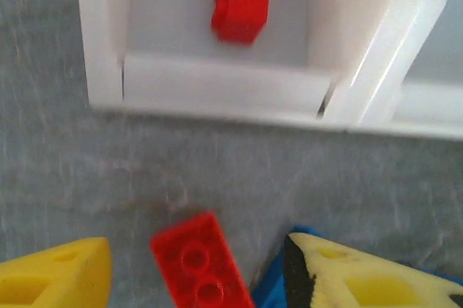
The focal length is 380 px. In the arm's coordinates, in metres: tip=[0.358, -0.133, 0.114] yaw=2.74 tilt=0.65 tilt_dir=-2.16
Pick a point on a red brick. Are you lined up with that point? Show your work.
Red brick: at (202, 276)
Spot straight below the gripper: (168, 220)
Offset right in the image: about 0.014 m
Offset up in the image: about -0.023 m
Image right, in the arm's axes = (cos(yaw), sin(yaw)) = (cos(2.74), sin(2.74)) = (-0.920, 0.391)
Image up, in the arm's axes = (-sin(yaw), cos(yaw)) = (-0.391, -0.920)
Move = offset right * image right + offset up * image up = 0.014 * (-0.920, 0.391) + (-0.023) * (-0.391, -0.920) = (-0.004, 0.027) m
New position = tip + move = (0.358, -0.133) + (-0.004, 0.027) = (0.354, -0.106) m
Distance to move = sqrt((-0.004)^2 + 0.027^2) = 0.027 m
Lined up (within 0.02 m)? 0.027 >= 0.02, so no
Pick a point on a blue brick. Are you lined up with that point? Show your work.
Blue brick: at (271, 298)
Spot straight below the gripper: (168, 220)
Offset right in the image: about 0.045 m
Offset up in the image: about -0.035 m
Image right, in the arm's axes = (cos(yaw), sin(yaw)) = (cos(2.74), sin(2.74)) = (-0.920, 0.391)
Image up, in the arm's axes = (-sin(yaw), cos(yaw)) = (-0.391, -0.920)
Move = offset right * image right + offset up * image up = 0.045 * (-0.920, 0.391) + (-0.035) * (-0.391, -0.920) = (-0.028, 0.050) m
New position = tip + move = (0.358, -0.133) + (-0.028, 0.050) = (0.330, -0.083) m
Distance to move = sqrt((-0.028)^2 + 0.050^2) = 0.057 m
Lined up (within 0.02 m)? 0.057 >= 0.02, so no
